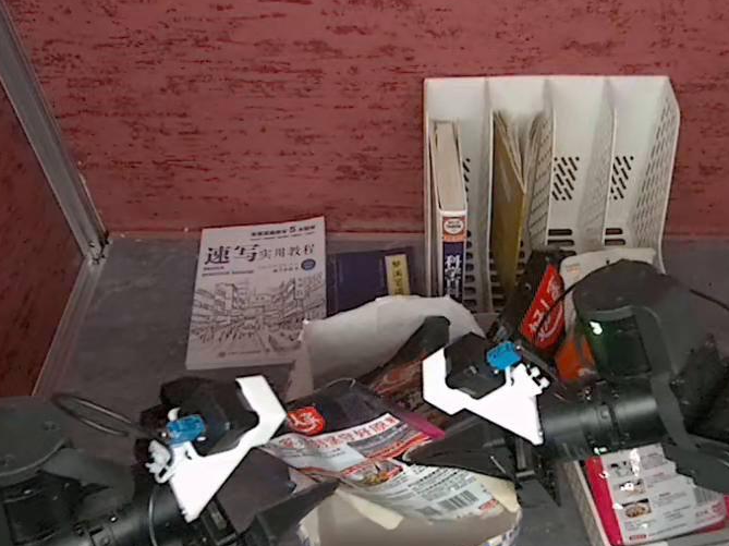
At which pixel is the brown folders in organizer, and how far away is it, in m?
(520, 173), 0.986 m
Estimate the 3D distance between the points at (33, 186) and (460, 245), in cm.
62.4
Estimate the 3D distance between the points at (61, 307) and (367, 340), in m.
0.64
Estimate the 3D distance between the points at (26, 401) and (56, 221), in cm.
87.3
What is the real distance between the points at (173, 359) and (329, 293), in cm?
23.5
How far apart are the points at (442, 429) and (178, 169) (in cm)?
78.2
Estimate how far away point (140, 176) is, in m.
1.18
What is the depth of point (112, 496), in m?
0.46
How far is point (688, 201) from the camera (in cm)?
121.4
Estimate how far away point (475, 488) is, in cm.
62.3
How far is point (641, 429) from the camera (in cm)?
52.0
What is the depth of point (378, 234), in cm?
127.2
